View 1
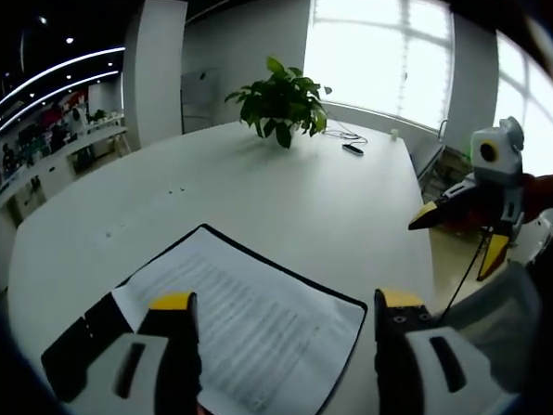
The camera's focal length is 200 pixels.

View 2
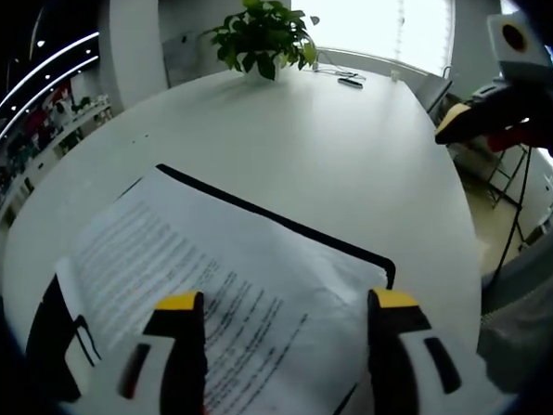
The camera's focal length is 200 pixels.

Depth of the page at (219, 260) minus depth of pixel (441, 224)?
-2.1 centimetres
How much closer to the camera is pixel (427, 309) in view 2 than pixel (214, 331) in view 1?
8.3 centimetres
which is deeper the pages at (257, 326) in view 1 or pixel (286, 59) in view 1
pixel (286, 59) in view 1
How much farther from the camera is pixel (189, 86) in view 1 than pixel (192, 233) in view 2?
247.0 centimetres
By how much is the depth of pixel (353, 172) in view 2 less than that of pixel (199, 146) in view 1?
56.3 centimetres
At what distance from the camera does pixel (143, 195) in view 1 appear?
43.8 centimetres
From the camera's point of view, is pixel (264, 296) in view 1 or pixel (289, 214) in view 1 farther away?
pixel (289, 214) in view 1
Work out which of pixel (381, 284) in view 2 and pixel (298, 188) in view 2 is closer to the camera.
pixel (381, 284) in view 2
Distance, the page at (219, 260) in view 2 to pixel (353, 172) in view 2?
17.9 centimetres
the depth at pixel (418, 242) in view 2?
14.9 centimetres
